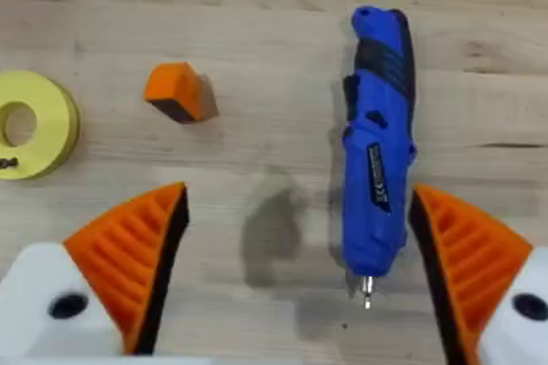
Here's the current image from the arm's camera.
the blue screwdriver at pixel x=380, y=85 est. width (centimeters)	5.1
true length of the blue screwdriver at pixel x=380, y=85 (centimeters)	19.8
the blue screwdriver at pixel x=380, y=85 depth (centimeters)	36.2
